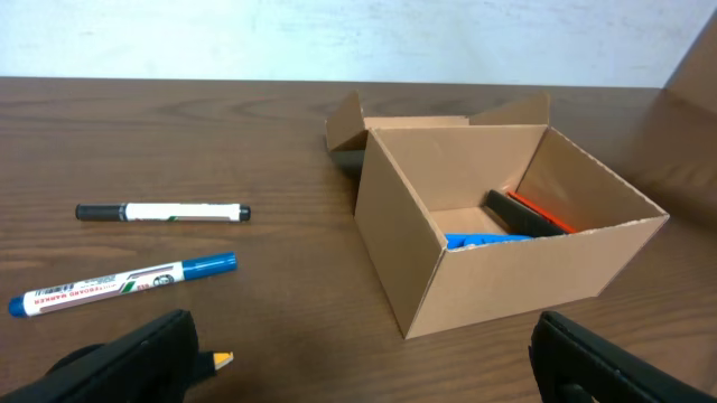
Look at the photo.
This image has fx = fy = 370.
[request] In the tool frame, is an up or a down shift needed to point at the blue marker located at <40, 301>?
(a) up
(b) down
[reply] (b) down
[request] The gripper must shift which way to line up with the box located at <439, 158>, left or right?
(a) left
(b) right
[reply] (b) right
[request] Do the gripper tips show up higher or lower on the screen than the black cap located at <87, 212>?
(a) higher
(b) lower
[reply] (b) lower
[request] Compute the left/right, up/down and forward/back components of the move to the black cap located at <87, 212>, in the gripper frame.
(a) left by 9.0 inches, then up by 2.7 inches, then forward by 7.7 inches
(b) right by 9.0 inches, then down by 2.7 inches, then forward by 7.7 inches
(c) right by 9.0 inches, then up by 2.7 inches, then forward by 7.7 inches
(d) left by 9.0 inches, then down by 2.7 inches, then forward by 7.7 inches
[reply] (d) left by 9.0 inches, then down by 2.7 inches, then forward by 7.7 inches
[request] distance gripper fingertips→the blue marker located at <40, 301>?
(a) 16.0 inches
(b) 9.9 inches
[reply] (b) 9.9 inches
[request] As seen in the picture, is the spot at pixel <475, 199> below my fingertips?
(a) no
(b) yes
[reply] (a) no
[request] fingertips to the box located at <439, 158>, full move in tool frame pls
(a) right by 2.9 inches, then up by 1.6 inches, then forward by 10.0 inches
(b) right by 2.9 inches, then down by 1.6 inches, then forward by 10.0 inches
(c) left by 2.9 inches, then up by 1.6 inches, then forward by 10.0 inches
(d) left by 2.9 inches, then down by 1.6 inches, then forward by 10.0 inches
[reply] (b) right by 2.9 inches, then down by 1.6 inches, then forward by 10.0 inches
